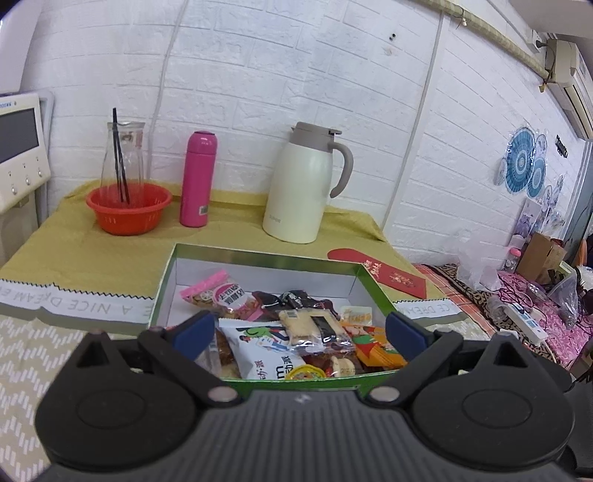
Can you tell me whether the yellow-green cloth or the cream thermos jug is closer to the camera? The yellow-green cloth
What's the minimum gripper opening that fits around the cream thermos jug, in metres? About 0.15 m
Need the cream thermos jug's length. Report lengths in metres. About 0.26 m
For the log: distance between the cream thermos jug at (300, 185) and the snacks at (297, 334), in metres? About 0.36 m
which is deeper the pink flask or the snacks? The pink flask
